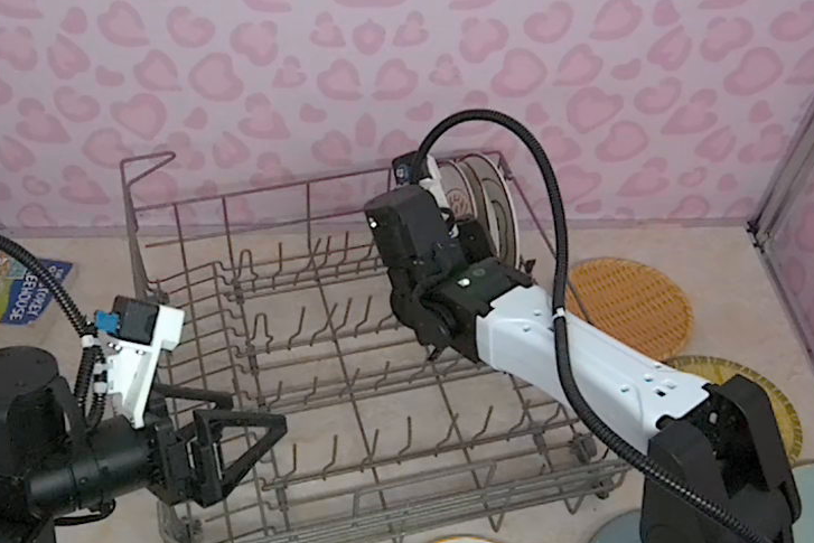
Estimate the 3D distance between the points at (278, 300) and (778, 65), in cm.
70.8
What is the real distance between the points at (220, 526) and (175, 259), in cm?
37.4
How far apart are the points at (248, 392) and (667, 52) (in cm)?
67.5
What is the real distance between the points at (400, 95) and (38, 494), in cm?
72.4
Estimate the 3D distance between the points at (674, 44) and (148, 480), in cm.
84.0
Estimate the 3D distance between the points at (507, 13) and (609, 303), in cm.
40.6
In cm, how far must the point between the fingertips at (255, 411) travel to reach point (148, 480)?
10.6
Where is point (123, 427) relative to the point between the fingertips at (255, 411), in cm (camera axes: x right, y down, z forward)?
-9.0, 0.2, -7.0
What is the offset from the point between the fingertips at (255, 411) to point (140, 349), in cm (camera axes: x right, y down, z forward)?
-7.9, -5.3, -6.4
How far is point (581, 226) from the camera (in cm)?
124.2
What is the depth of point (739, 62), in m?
1.060
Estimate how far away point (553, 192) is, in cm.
70.1
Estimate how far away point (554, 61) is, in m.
1.060
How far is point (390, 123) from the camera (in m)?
1.126
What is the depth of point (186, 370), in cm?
102.8
